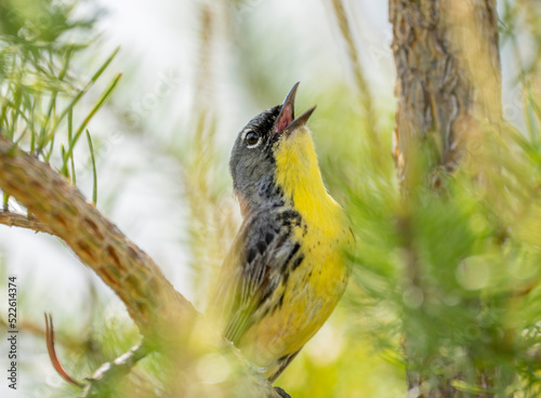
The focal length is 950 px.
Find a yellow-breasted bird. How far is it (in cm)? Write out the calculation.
Position in the image: (280, 243)
Edge pixels: (274, 380), (298, 83)
Size in the image = sqrt((298 - 274)^2 + (380 - 83)^2) = 298 px
Real size ≈ 10.8 cm
Distance = focal length * real size / size in the image = 950 * 10.8 / 298 = 34.4 cm
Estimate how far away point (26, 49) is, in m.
0.220
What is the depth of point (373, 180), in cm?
20.7
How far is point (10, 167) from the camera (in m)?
0.209
